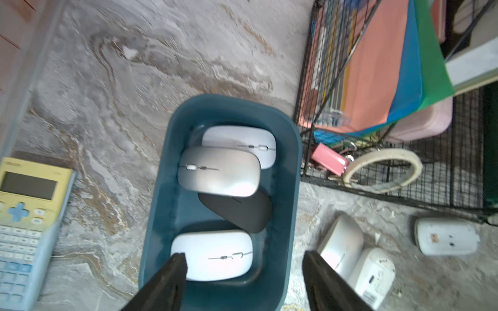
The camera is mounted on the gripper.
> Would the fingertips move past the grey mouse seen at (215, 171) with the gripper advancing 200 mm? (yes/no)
yes
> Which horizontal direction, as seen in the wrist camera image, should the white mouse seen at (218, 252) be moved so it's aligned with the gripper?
right
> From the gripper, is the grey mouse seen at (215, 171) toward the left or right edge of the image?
left
